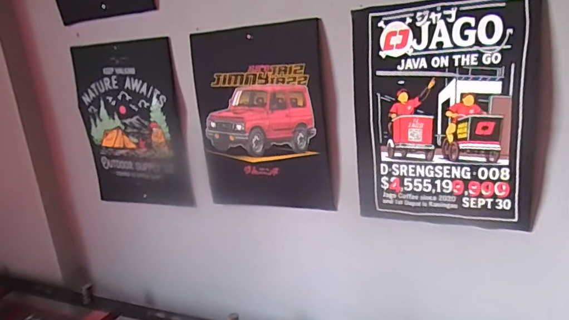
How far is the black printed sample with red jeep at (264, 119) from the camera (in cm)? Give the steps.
Edges: (263, 24), (262, 205)
Actual span ≈ 39.2 cm
Span in the image = √((263 − 262)² + (205 − 24)²) = 181 px
Focal length ≈ 410 px
Distance = focal length × actual span / span in the image = 410 × 39.2 / 181 = 88.8 cm
